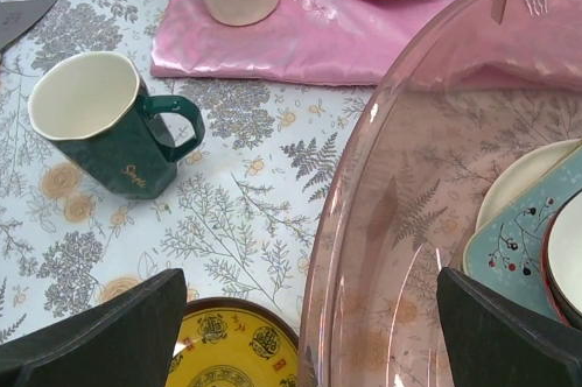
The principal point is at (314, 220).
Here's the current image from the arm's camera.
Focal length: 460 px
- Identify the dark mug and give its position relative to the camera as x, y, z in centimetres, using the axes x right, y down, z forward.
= [-13.7, -6.5, 31.7]
